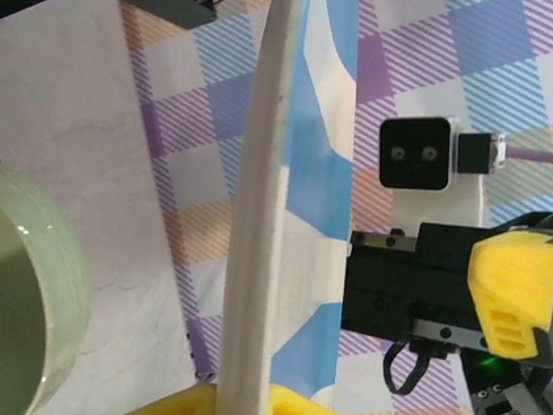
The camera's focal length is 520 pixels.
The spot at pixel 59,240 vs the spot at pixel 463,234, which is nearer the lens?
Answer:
the spot at pixel 59,240
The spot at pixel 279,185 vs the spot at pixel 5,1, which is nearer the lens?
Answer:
the spot at pixel 279,185
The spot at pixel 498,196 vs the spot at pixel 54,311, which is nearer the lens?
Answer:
the spot at pixel 54,311
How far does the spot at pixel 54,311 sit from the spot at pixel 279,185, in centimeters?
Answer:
20 cm
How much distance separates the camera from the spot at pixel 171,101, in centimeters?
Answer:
80 cm
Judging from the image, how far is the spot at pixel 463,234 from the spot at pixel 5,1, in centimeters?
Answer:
31 cm
